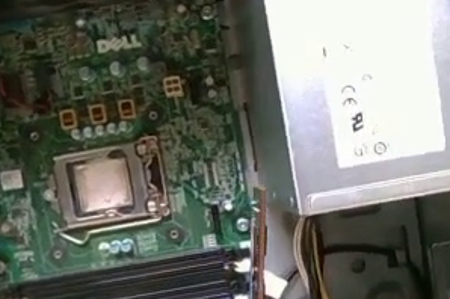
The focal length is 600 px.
Question: Suppose the processor socket gets flicked horizontally so it leaves the picture as soon as possible. Does it go right or left?
Answer: Left.

Question: If a hand at the photo's centre retreats from the processor socket, does it go right or left?
Answer: Right.

